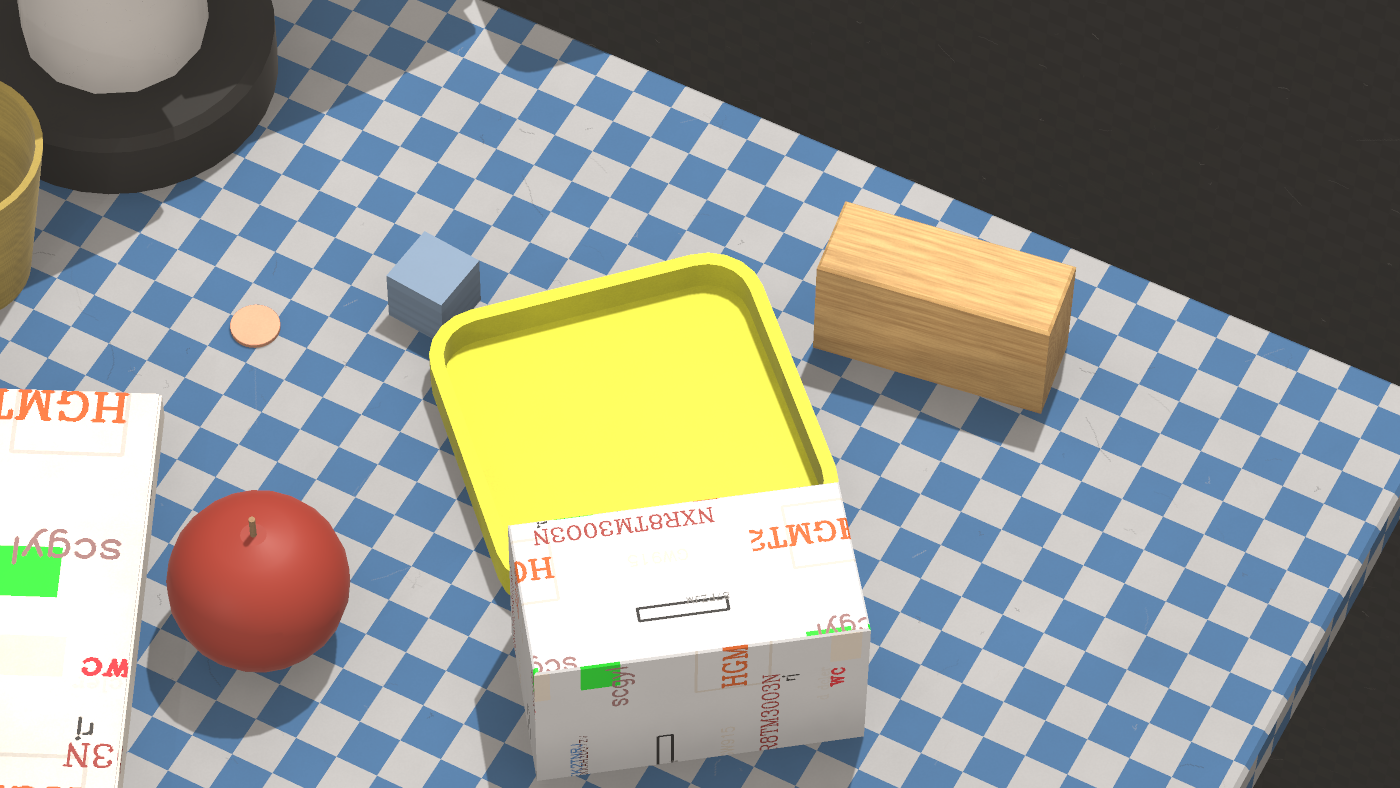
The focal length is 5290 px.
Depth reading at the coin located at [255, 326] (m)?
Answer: ~2.10 meters
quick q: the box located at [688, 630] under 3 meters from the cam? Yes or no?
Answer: yes
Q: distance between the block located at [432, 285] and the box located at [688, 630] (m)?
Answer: ~0.22 meters
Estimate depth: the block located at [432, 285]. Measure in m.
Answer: ~2.08 meters
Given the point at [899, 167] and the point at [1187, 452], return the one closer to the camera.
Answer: the point at [1187, 452]
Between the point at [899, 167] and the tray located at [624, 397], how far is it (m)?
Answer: ~0.53 meters
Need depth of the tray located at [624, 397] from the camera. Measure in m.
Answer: ~2.08 meters
